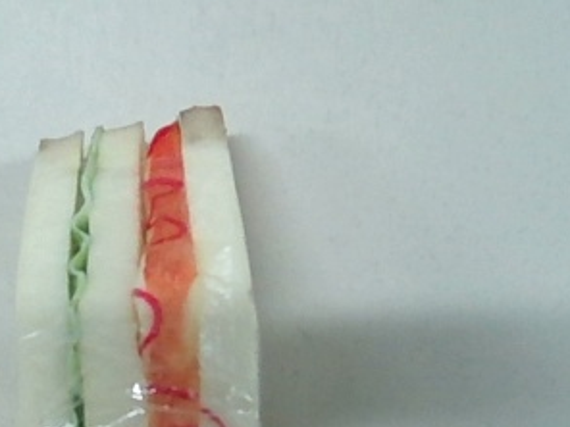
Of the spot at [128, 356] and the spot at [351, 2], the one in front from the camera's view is the spot at [128, 356].
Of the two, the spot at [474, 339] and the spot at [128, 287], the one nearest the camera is the spot at [128, 287].
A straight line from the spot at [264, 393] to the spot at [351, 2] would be 11.4 cm long.
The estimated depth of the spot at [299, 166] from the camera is 21.9 cm.
